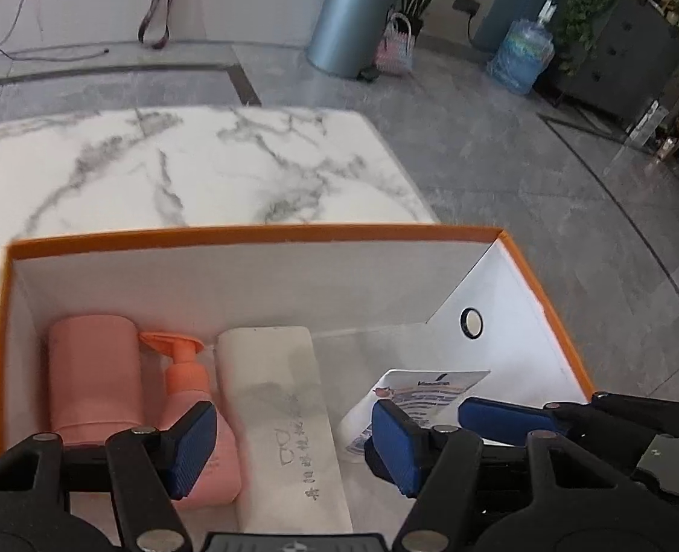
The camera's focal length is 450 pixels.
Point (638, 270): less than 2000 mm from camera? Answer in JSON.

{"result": true}

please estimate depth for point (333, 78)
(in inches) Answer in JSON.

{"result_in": 61.4}

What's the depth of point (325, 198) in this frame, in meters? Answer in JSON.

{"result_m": 0.440}

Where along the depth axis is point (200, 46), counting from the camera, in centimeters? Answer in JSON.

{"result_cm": 143.6}

